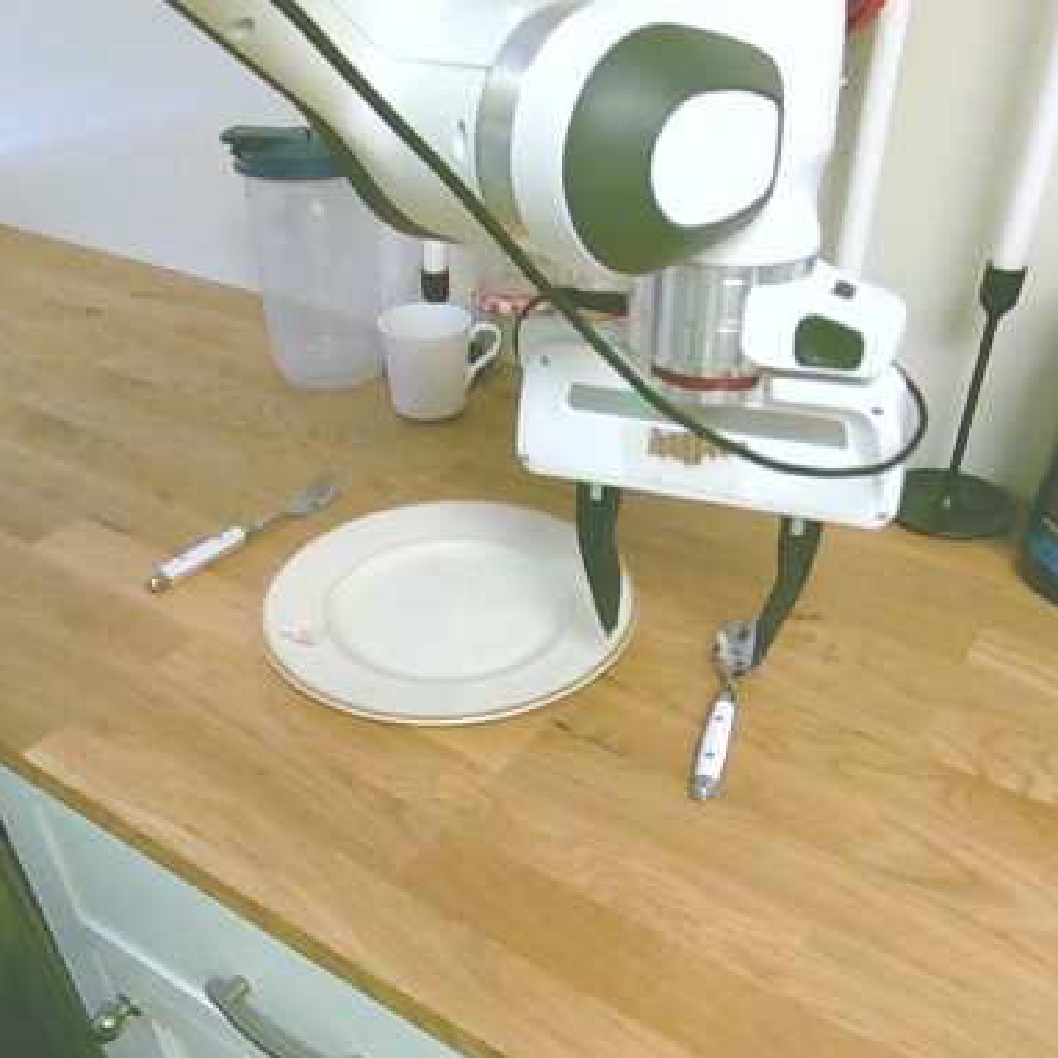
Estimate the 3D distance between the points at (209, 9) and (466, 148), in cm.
9.8
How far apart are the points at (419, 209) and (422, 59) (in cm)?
5.6
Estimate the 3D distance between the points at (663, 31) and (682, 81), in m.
0.018
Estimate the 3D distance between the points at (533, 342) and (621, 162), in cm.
17.8
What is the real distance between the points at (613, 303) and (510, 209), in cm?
13.4
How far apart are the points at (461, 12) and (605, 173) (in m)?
0.104
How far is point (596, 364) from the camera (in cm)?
54.1
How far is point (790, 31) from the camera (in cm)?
41.7
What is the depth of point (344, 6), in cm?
40.6
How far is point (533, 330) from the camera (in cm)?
56.0
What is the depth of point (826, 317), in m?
0.474
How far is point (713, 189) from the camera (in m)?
0.401
